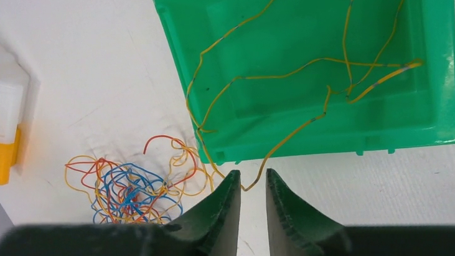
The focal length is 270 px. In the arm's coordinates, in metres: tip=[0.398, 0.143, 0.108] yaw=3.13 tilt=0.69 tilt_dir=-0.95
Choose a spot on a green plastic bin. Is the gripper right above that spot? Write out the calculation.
Green plastic bin: at (406, 116)
Spot straight below the gripper: (301, 129)
Offset right in the picture ≈ 0.071 m
Offset up in the picture ≈ 0.032 m
Picture right, in the arm's axes = (cos(yaw), sin(yaw)) = (cos(3.13), sin(3.13)) = (-1.000, 0.012)
Picture up, in the arm's axes = (-sin(yaw), cos(yaw)) = (-0.012, -1.000)
Move = offset right × picture right + offset up × picture up = 0.071 × (-1.000, 0.012) + 0.032 × (-0.012, -1.000) = (-0.071, -0.031) m
Goal = tip + move = (0.398, 0.143) + (-0.071, -0.031) = (0.327, 0.112) m
Distance to move = √((-0.071)² + (-0.031)²) = 0.077 m
Lined up (within 0.02 m)? 0.077 ≥ 0.02, so no
